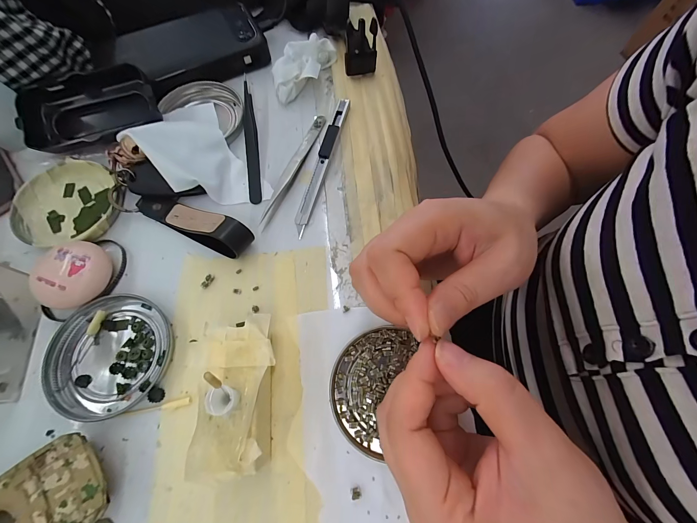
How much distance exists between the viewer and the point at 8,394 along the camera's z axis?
0.199 m

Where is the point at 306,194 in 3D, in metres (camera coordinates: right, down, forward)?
(-0.035, -0.056, 0.253)

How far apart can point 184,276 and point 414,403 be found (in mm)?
190

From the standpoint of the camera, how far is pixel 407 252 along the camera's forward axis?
0.141 m

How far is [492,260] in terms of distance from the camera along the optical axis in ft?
0.500

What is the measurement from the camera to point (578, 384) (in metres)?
0.203

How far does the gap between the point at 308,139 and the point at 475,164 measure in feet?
4.965

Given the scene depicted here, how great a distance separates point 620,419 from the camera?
175 millimetres

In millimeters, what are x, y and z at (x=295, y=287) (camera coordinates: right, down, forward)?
(-39, 20, 227)

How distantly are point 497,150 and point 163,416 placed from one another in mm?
1723

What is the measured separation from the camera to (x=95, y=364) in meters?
0.208

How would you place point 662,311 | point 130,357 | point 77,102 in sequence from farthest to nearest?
point 77,102 → point 130,357 → point 662,311

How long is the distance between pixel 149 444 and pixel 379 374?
0.498ft

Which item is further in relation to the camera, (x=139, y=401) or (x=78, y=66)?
(x=78, y=66)

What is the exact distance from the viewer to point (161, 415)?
7.70 inches

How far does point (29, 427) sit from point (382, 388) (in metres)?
0.225

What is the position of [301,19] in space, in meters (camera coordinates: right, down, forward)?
(-0.050, -0.256, 0.321)

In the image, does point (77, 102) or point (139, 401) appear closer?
point (139, 401)

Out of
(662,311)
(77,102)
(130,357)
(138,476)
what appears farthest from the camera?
(77,102)

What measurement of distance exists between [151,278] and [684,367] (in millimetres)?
332

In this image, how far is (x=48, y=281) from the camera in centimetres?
22.6

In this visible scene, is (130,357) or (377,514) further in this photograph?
(130,357)

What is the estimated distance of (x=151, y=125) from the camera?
9.93 inches
